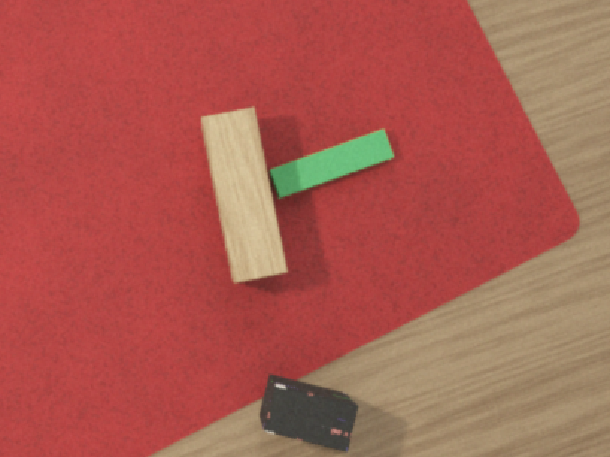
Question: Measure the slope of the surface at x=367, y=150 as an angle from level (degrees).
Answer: 0 deg

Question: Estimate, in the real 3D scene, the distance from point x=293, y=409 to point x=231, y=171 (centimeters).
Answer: 16.2 centimeters

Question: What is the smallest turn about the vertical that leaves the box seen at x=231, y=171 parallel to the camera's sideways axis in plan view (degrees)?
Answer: 78 deg

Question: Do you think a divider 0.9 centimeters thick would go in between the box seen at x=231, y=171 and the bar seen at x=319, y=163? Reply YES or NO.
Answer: NO

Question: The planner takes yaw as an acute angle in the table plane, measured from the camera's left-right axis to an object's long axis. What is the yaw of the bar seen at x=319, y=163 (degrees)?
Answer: 20 deg

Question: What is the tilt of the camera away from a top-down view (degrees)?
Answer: 6 deg

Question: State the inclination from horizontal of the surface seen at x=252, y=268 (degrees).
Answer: 0 deg

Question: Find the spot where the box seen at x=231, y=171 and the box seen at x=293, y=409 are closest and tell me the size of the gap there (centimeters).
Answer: 7.1 centimeters

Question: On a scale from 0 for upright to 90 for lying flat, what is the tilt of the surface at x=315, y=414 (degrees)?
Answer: 90 deg

